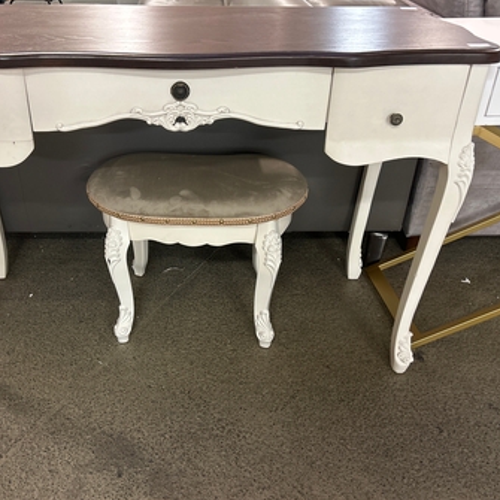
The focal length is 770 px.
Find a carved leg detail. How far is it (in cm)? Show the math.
Location: (430, 251)
Opposite edges: (391, 364), (469, 144)
Span in the image = √((469 − 391)² + (364 − 144)²) = 233 px
Actual span ≈ 49.9 cm
Depth = focal length × actual span ÷ span in the image = 770 × 49.9 ÷ 233 = 164.9 cm
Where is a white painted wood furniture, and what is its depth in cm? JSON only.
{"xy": [141, 73], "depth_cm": 144.6}
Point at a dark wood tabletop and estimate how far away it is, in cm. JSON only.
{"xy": [170, 39], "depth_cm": 148.3}
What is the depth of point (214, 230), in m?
1.709
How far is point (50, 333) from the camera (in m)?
1.940
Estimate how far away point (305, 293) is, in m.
2.074
